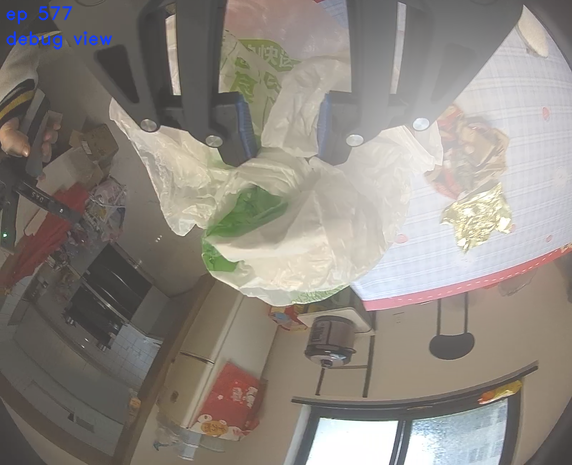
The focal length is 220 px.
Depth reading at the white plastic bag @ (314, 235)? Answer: I'd estimate 8.8 centimeters.
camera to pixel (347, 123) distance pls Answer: 7.3 centimeters or so.
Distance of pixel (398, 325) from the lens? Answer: Somewhere near 124.1 centimeters.
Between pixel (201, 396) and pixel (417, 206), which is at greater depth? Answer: Pixel (201, 396) is farther.
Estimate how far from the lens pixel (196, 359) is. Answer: Approximately 124.5 centimeters.
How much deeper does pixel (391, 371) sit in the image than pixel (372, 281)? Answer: Something like 54.8 centimeters.
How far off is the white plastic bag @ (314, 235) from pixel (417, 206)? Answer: Estimated: 32.3 centimeters.
